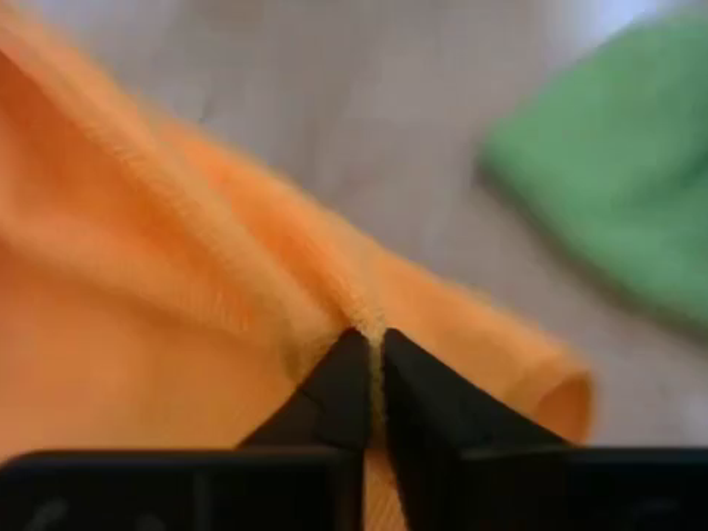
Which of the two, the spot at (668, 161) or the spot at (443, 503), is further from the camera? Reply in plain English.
I think the spot at (668, 161).
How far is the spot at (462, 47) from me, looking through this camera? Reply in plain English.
Its depth is about 9.6 inches.
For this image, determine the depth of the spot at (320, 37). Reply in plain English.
9.5 inches, roughly.
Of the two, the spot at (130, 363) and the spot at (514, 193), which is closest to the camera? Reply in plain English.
the spot at (130, 363)
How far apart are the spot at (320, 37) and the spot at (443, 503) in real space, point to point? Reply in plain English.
Straight line: 9.2 inches.
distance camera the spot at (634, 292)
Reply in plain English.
Its depth is about 6.1 inches.
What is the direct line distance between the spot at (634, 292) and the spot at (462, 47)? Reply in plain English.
It comes to 6.0 inches.
